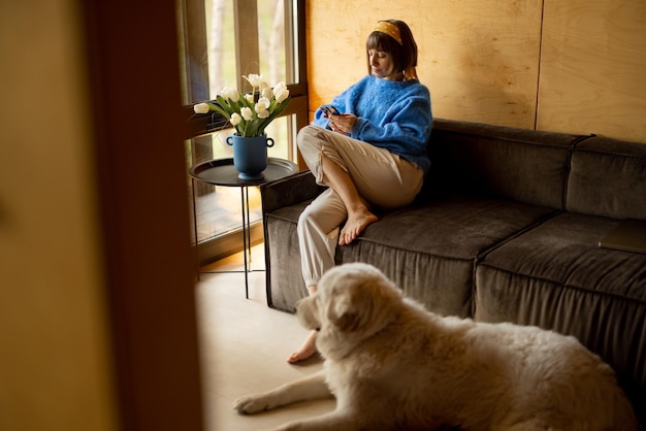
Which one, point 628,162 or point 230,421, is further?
point 628,162

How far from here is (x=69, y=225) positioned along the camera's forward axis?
75 centimetres

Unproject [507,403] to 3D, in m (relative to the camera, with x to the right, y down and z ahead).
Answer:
(0.54, 0.55, 2.08)

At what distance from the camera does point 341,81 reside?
3938mm

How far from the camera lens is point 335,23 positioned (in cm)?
388

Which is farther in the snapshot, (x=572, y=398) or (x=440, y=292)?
(x=440, y=292)

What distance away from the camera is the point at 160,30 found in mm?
711

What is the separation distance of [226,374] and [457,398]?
3.13 feet

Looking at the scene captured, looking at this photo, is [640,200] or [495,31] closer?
[640,200]

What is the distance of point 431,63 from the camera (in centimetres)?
357

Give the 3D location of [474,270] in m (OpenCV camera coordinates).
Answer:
(0.55, 0.20, 2.57)

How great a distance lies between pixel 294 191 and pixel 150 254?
2.45m

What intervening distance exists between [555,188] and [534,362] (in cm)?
116

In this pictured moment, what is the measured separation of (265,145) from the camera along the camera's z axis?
3.25m

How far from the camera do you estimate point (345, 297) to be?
2088mm

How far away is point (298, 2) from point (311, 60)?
0.32 metres

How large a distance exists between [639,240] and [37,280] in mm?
2295

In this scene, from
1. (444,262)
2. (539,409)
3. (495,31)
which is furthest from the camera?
(495,31)

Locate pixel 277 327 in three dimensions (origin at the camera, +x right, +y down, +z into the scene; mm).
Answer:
(-198, 482, 3043)

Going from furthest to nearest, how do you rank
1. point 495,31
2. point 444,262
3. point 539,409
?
point 495,31 → point 444,262 → point 539,409

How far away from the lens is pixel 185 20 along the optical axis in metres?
3.36

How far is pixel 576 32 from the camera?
10.2 ft

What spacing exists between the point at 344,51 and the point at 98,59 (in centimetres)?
333
